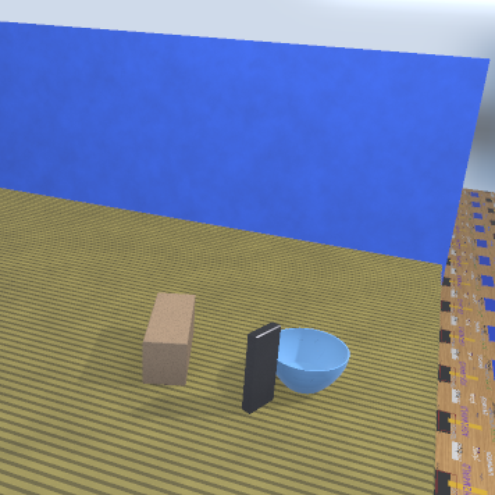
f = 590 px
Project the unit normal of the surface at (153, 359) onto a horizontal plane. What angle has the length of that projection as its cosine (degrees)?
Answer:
About 0 degrees.
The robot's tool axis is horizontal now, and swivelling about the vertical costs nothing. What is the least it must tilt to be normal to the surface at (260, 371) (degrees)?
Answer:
About 0 degrees.
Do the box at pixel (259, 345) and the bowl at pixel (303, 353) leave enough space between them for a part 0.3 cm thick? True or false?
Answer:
True.
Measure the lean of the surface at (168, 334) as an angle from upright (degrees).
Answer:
About 90 degrees.
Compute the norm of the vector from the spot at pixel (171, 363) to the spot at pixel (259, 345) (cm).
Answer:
About 10.5 cm.
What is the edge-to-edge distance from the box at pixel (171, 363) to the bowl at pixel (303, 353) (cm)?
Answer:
About 8.2 cm.
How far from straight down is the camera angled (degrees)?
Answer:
About 69 degrees.
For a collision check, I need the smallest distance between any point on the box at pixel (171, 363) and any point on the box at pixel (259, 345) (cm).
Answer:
About 6.7 cm.
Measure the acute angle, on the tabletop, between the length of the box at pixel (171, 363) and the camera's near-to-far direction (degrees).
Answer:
About 2 degrees.
